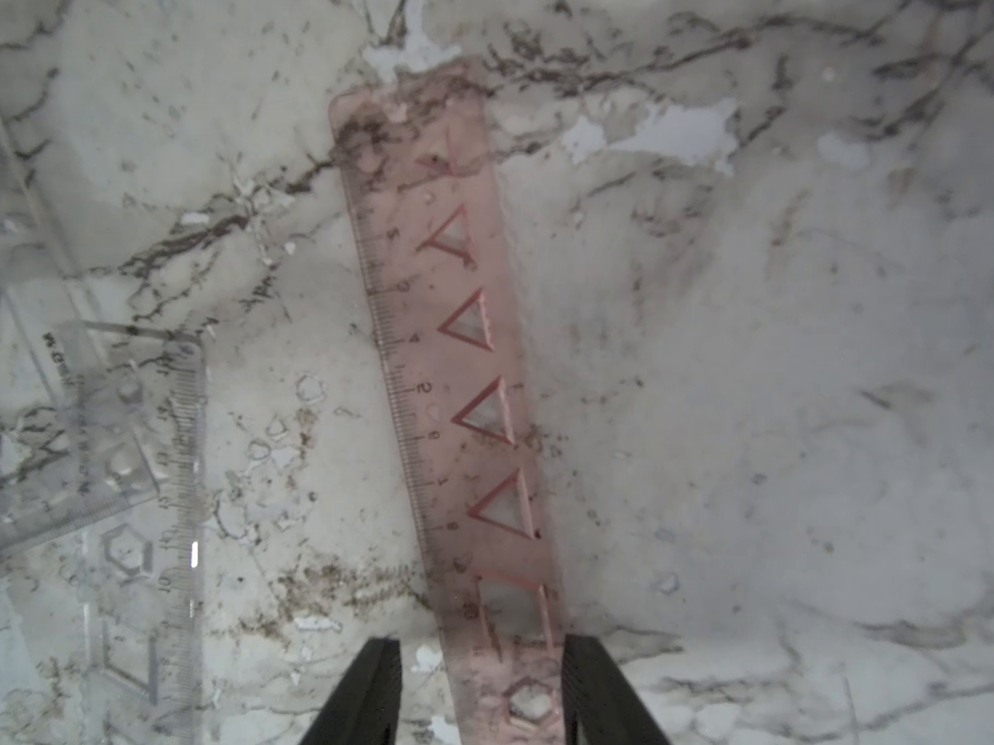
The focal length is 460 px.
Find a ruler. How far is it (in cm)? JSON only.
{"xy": [409, 132], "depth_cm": 9.1}
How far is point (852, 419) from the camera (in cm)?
9.5
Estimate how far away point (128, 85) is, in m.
0.09
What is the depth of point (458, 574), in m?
0.11
